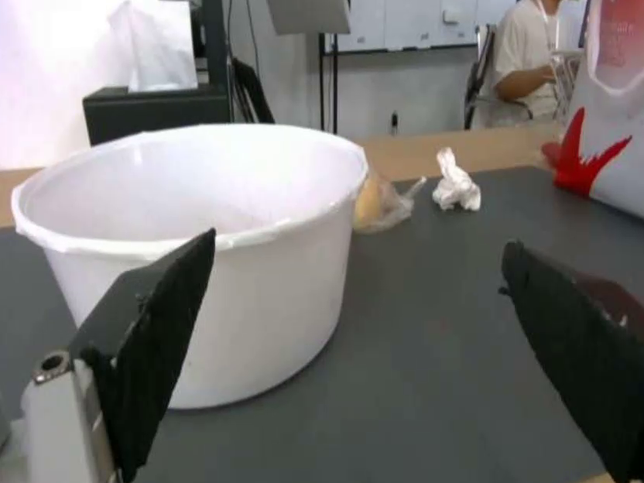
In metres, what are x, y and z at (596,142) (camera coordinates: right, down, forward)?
(0.341, -0.093, 0.458)

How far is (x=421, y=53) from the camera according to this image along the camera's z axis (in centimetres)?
313.6

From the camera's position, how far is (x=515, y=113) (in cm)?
198.1

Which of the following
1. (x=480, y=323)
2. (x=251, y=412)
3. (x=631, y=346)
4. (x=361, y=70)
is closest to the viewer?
(x=631, y=346)

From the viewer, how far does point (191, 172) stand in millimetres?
357

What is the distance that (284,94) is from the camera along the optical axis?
9.476ft

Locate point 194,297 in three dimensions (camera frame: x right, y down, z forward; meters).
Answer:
(-0.038, 0.013, 0.112)

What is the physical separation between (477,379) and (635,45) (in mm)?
332

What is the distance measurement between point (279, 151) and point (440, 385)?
21.1 cm

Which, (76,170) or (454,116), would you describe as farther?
(454,116)

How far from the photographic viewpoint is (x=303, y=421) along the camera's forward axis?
22.2 cm

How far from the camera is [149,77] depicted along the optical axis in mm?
594

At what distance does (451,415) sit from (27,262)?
0.409 meters

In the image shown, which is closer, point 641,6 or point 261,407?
point 261,407

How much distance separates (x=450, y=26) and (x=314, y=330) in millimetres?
3202

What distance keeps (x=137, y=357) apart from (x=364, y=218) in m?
0.334

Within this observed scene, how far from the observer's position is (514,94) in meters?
1.908

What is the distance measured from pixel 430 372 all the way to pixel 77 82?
2.187 feet

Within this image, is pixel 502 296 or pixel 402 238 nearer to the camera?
pixel 502 296

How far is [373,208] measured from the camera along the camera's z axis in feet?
1.344

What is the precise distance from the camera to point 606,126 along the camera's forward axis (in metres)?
0.437

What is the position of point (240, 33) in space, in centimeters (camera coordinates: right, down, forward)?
(-57.4, -110.2, 268.5)

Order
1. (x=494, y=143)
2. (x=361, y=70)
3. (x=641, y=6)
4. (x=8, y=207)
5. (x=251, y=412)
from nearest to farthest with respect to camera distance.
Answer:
(x=251, y=412)
(x=641, y=6)
(x=8, y=207)
(x=494, y=143)
(x=361, y=70)
